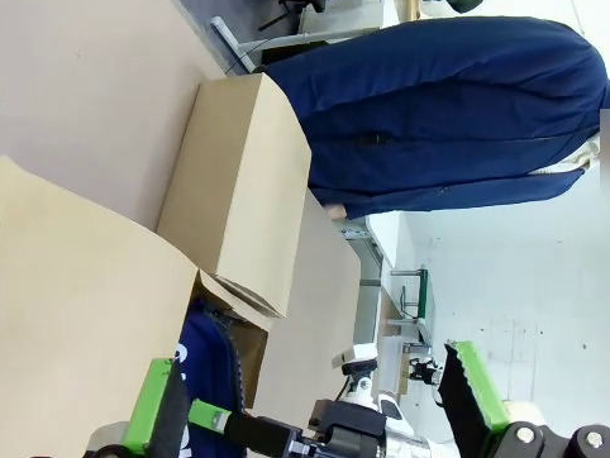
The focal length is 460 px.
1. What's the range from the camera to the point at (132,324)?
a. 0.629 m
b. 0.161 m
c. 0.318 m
c
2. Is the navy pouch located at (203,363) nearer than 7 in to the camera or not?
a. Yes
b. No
b
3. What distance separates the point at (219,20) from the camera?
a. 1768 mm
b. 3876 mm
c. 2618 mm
a
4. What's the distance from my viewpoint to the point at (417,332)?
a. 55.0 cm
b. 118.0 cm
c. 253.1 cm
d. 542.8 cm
c
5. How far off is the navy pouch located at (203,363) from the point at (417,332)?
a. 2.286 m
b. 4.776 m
a
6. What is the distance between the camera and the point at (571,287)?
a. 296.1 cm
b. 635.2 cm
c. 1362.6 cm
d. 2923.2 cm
a
